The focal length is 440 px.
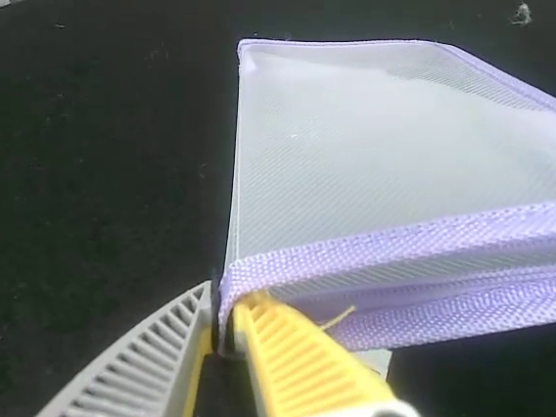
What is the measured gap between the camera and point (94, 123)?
10.39 inches

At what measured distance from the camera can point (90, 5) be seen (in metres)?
0.329

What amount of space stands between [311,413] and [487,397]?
145mm

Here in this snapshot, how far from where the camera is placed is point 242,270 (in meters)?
0.117

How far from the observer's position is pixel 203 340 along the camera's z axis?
0.372 ft

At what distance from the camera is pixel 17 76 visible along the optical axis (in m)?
0.286

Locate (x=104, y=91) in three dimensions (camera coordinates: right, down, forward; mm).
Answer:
(-109, -73, 278)

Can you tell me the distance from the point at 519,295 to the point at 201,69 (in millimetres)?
229

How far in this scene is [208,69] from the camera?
29.3 cm

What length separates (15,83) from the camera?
0.926 feet

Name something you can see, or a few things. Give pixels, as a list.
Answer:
- pouch (375, 141)

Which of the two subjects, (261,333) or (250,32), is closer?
(261,333)

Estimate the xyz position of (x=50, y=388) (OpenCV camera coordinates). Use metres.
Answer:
(-0.098, 0.078, 0.190)

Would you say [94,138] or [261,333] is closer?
[261,333]

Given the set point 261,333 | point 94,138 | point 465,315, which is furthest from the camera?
point 94,138

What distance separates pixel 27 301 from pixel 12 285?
13 mm

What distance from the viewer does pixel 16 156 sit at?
0.251m

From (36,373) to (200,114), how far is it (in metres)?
0.162
